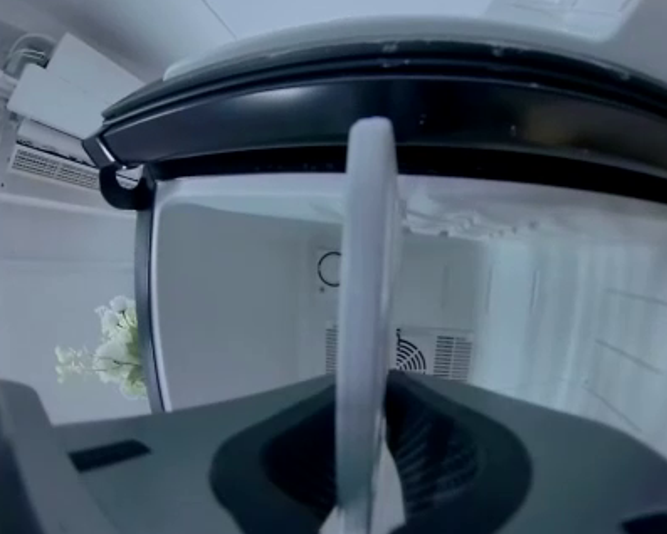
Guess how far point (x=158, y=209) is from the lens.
157 millimeters.
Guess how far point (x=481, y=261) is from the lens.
281 millimeters.
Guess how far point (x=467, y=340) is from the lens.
293 millimeters.
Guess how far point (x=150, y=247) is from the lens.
161 millimeters.
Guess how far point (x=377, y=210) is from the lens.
73 millimeters.
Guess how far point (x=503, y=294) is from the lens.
274 millimeters.
